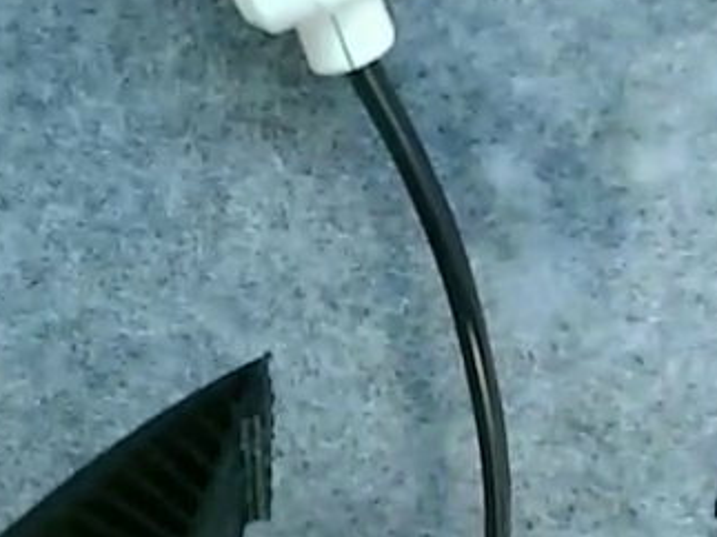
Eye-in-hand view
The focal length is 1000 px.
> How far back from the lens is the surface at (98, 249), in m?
That's 0.141 m.
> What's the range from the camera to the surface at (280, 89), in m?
It's about 0.129 m away.
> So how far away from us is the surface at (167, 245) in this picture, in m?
0.140 m or so.
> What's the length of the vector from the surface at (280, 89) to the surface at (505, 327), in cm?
Roughly 4.6 cm.
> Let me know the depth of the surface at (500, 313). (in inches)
That's 5.6 in.
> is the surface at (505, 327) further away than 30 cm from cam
no
